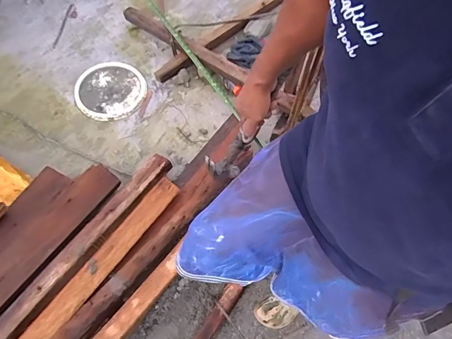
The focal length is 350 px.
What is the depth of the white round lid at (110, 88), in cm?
155.7
